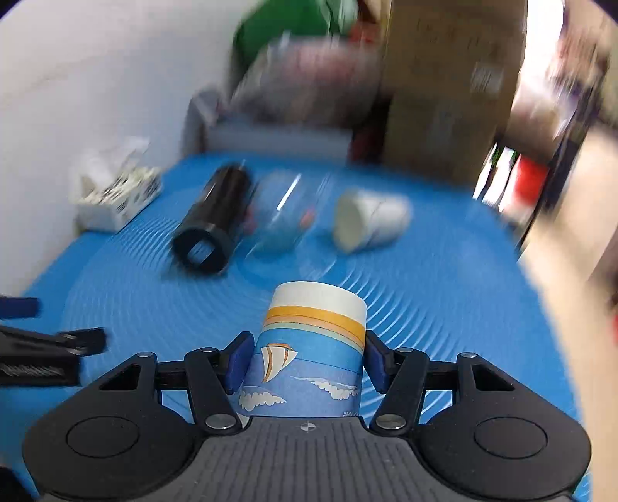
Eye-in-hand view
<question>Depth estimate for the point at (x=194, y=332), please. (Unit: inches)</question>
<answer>Roughly 9.5 in.</answer>
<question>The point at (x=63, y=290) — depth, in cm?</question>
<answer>Roughly 26.1 cm.</answer>
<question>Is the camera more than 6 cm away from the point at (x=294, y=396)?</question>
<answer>Yep.</answer>
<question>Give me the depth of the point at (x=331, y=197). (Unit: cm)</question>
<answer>Roughly 46.5 cm.</answer>
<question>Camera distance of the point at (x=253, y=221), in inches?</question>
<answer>Roughly 12.5 in.</answer>
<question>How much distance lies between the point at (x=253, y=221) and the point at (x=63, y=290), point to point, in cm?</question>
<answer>Roughly 26.2 cm.</answer>
